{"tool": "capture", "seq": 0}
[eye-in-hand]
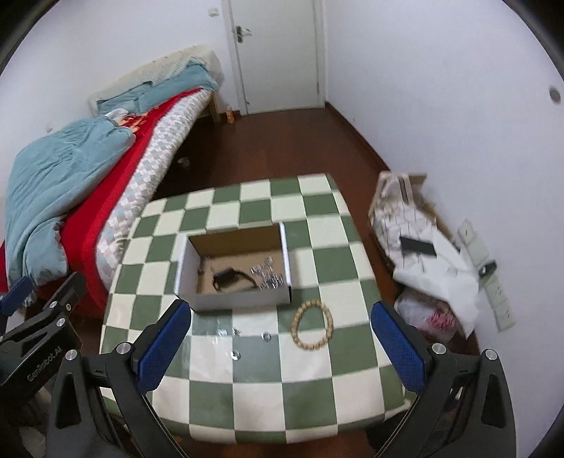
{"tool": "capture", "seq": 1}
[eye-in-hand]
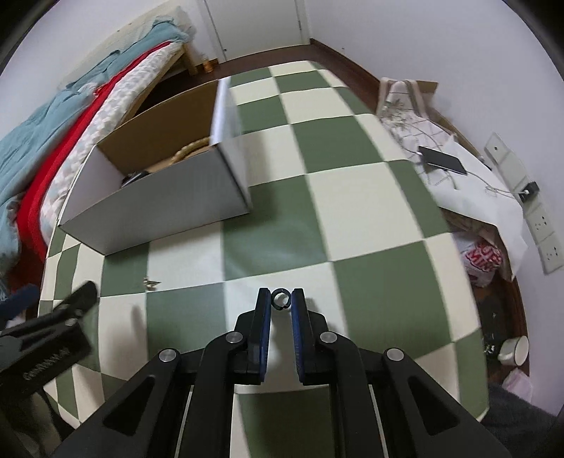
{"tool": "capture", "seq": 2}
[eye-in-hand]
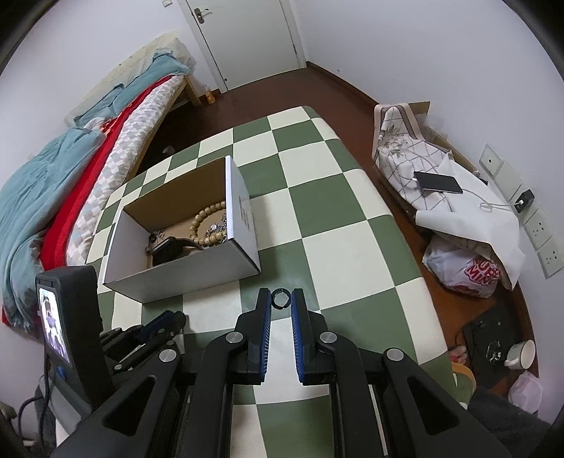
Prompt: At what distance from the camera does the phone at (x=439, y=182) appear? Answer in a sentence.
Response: The camera is separated from the phone at (x=439, y=182) by 0.483 metres.

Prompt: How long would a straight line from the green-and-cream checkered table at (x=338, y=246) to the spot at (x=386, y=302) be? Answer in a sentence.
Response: Taking depth into account, the green-and-cream checkered table at (x=338, y=246) and the spot at (x=386, y=302) are 0.075 metres apart.

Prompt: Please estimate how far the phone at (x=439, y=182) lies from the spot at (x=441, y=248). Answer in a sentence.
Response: As the crow flies, the phone at (x=439, y=182) to the spot at (x=441, y=248) is 0.190 metres.

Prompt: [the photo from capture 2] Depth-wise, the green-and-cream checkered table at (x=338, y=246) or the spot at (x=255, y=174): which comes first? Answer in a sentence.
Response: Out of the green-and-cream checkered table at (x=338, y=246) and the spot at (x=255, y=174), closest to the camera is the green-and-cream checkered table at (x=338, y=246).

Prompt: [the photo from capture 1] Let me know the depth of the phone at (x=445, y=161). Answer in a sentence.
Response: Along the camera's viewing axis, the phone at (x=445, y=161) is 0.437 metres out.

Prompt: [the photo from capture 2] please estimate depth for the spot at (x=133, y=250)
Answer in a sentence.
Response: The estimated depth of the spot at (x=133, y=250) from the camera is 0.255 metres.

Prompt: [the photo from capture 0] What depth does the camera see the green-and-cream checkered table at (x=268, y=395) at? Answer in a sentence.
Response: The green-and-cream checkered table at (x=268, y=395) is at a depth of 0.262 metres.

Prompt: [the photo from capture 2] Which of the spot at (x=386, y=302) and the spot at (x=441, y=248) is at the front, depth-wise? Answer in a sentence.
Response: The nearer to the camera, of the spot at (x=386, y=302) and the spot at (x=441, y=248), is the spot at (x=386, y=302).

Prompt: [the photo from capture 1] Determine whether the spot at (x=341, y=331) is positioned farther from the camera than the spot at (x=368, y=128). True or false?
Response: False

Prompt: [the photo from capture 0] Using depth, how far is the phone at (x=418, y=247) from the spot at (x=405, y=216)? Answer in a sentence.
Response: The direct distance between the phone at (x=418, y=247) and the spot at (x=405, y=216) works out to 0.162 metres.

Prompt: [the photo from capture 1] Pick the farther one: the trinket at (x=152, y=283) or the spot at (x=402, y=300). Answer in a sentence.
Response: Looking at the trinket at (x=152, y=283) and the spot at (x=402, y=300), the one further back is the trinket at (x=152, y=283).

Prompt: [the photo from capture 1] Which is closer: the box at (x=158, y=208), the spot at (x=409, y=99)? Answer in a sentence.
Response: Looking at the box at (x=158, y=208) and the spot at (x=409, y=99), what sits nearer the lens is the box at (x=158, y=208).

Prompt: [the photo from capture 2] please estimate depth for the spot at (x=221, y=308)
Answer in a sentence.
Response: The distance from the camera to the spot at (x=221, y=308) comes out to 0.215 metres.

